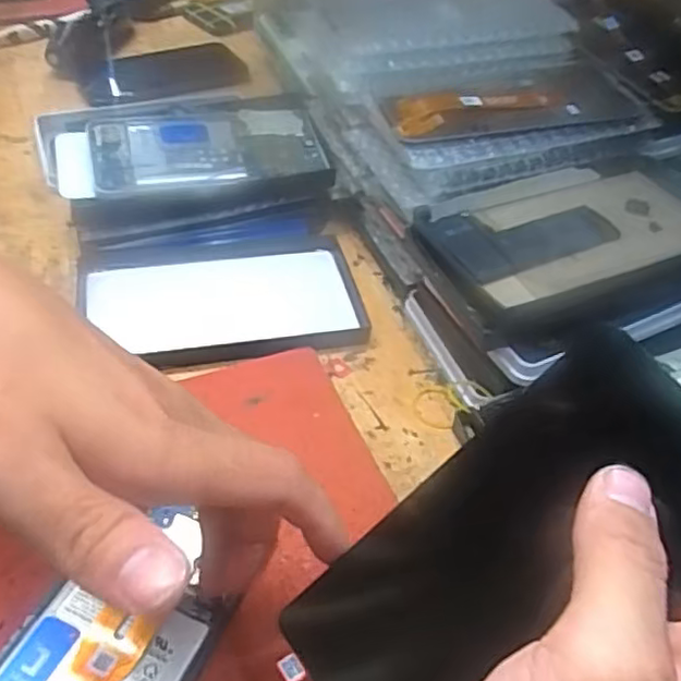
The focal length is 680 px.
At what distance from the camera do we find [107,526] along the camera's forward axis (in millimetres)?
178

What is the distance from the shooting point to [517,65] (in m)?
0.454

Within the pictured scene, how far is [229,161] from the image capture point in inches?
18.59

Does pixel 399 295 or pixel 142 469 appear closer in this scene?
pixel 142 469

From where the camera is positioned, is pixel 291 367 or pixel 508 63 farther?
pixel 508 63

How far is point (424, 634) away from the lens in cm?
24.1

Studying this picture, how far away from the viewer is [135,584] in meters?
0.169

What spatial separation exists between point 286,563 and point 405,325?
0.183m

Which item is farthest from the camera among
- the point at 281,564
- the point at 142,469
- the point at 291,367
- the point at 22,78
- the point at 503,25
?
the point at 22,78

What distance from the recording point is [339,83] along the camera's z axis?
16.96 inches

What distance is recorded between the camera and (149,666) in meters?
0.271

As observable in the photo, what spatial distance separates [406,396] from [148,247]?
0.662ft

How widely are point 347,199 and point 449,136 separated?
4.58 inches

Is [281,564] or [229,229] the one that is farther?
[229,229]

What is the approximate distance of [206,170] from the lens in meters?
0.463

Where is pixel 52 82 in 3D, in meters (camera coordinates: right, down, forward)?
(-0.268, -0.241, 0.630)

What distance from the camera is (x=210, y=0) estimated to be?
0.772 metres

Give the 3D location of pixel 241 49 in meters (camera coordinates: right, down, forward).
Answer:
(-0.105, -0.307, 0.713)

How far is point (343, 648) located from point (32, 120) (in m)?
0.499

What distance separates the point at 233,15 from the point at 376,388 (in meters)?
0.543

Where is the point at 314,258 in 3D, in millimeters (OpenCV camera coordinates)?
(-18, -58, 477)

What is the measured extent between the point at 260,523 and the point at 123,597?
0.098 m

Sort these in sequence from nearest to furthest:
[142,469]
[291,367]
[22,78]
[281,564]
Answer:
[142,469]
[281,564]
[291,367]
[22,78]
